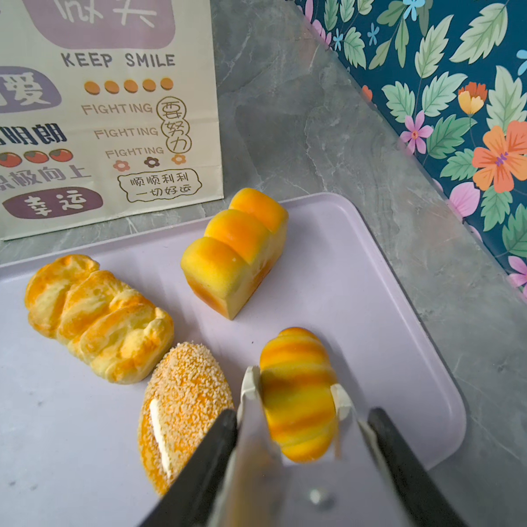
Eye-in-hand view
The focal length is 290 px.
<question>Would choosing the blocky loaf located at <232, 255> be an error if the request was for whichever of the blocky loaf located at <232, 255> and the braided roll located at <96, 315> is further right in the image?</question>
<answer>no</answer>
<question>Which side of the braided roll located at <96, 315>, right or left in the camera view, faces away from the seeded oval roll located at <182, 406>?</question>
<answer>left</answer>
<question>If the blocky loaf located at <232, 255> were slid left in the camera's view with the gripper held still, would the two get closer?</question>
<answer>no</answer>
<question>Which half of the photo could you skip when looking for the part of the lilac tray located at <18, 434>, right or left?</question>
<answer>right</answer>
